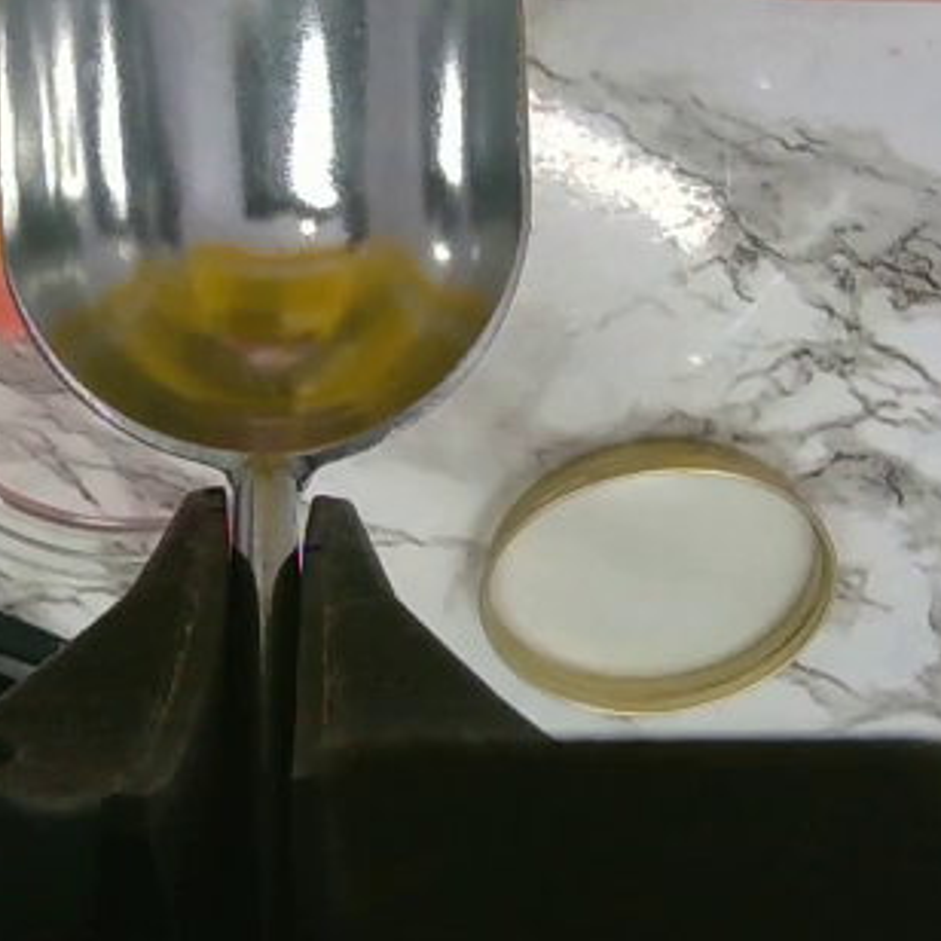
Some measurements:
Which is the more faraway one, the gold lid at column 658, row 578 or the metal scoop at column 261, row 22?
The gold lid.
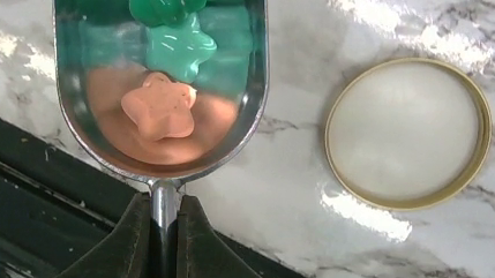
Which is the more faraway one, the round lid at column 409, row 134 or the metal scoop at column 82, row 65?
The round lid.
